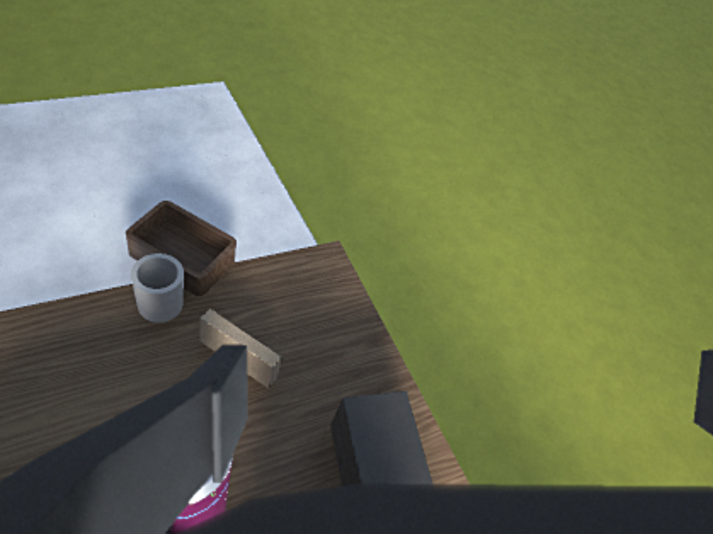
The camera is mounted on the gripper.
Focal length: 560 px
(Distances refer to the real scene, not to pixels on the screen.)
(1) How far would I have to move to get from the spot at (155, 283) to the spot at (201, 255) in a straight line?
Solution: approx. 0.054 m
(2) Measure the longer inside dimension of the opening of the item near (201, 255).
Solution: approx. 0.076 m
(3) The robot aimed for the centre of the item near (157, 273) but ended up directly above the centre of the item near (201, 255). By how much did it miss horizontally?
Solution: approx. 0.057 m
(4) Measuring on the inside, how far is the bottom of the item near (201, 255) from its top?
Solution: approx. 0.023 m
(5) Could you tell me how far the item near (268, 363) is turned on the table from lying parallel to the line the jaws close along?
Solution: approx. 31°
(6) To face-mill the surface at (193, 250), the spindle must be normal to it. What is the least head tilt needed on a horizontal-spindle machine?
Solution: approx. 90°
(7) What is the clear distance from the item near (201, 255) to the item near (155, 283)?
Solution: approx. 0.005 m
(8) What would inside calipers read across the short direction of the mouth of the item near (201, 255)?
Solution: approx. 0.048 m
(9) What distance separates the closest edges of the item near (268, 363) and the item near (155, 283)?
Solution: approx. 0.030 m
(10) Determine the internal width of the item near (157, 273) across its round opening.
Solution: approx. 0.032 m
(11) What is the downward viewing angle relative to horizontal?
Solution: approx. 50°
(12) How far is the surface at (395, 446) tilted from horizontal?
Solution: approx. 0°
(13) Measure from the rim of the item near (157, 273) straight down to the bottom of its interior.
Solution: approx. 0.042 m
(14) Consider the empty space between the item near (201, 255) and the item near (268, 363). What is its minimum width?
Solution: approx. 0.039 m
